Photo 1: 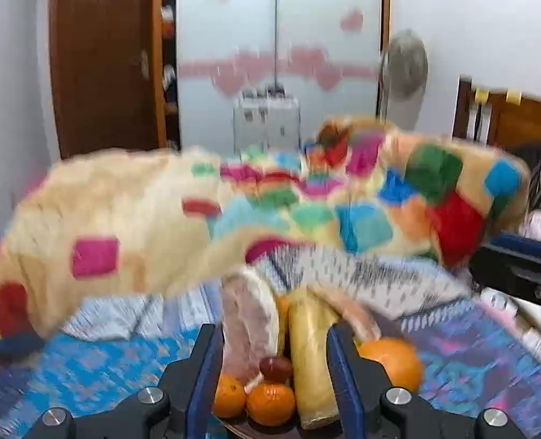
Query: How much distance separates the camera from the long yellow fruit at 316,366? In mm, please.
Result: 220 mm.
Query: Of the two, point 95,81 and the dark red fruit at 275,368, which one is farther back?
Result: Point 95,81.
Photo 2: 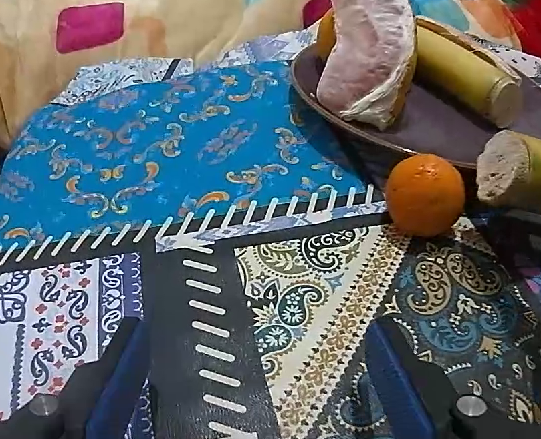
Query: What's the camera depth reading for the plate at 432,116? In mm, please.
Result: 246 mm.
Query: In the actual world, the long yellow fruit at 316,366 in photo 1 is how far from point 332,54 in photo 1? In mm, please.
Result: 2162 mm.
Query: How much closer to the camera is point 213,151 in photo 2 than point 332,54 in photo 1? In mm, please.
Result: 1758 mm.
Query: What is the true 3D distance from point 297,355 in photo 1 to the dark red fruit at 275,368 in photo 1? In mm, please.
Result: 19 mm.
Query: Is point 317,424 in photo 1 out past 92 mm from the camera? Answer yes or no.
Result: Yes.
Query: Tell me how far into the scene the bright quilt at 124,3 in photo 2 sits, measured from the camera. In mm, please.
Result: 458 mm.
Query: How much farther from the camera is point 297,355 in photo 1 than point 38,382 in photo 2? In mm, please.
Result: 106 mm.
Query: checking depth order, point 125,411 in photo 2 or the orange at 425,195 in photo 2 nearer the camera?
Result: Point 125,411 in photo 2.
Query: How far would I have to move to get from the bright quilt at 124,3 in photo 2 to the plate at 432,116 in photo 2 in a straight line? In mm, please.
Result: 421 mm.
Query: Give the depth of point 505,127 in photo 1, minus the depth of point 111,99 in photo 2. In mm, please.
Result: 967 mm.
